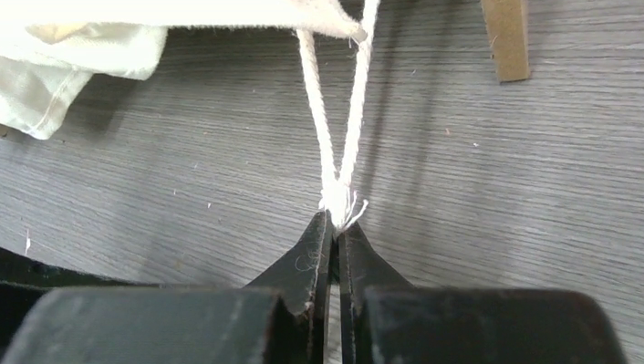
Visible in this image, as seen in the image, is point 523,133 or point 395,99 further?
point 395,99

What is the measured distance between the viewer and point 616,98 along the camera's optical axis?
154 mm

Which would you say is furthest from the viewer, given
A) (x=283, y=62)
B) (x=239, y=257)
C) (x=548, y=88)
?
(x=283, y=62)

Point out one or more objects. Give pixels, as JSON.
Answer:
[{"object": "white cord", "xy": [336, 193]}]

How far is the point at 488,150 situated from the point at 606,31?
71 millimetres

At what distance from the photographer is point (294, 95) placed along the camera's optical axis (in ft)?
0.79

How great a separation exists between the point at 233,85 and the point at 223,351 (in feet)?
0.84

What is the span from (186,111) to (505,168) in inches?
8.58

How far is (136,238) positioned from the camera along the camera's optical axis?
0.900 ft

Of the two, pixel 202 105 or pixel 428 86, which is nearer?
pixel 428 86

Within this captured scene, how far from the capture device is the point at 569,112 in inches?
6.36

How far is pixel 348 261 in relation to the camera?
0.10 metres

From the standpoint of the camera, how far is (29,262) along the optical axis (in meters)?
0.18

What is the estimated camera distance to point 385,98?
0.685 ft

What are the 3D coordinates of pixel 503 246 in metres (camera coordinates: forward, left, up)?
(0.160, -0.076, -0.027)

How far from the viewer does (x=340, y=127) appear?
0.22 metres

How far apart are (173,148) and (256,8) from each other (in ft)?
0.66

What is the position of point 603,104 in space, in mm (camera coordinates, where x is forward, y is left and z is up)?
(156, -117, 32)
